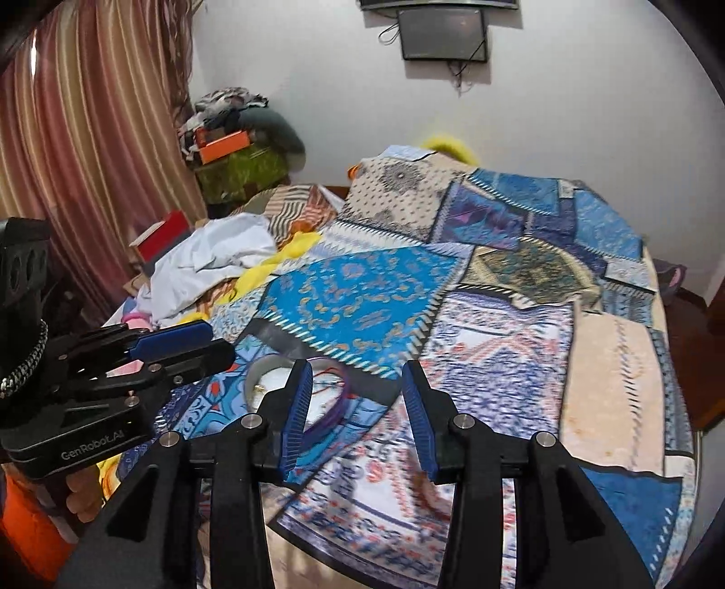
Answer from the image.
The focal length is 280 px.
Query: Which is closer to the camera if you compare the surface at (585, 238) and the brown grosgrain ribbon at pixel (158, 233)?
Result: I can't find the brown grosgrain ribbon in this picture.
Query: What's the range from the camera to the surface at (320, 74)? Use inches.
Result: It's roughly 46.7 in from the lens.
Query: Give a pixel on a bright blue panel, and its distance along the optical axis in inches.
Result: (358, 303), 13.8 in
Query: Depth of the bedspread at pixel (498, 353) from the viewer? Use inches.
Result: Close to 9.5 in.
